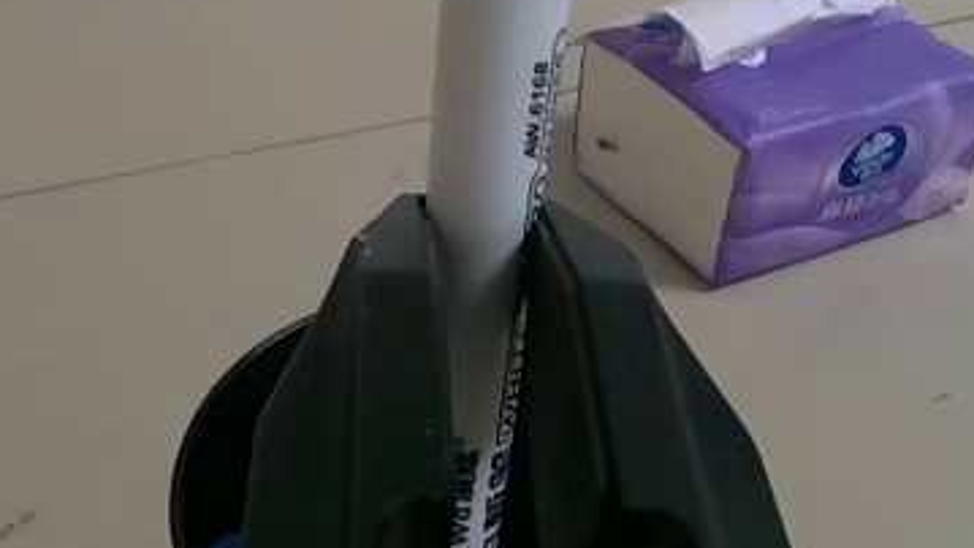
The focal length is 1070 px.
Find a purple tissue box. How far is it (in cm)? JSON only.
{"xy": [758, 169], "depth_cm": 34.5}
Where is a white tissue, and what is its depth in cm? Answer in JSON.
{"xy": [728, 25], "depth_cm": 37.0}
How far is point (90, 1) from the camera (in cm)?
59.7
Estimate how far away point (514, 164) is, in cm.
11.6
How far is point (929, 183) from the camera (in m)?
0.388
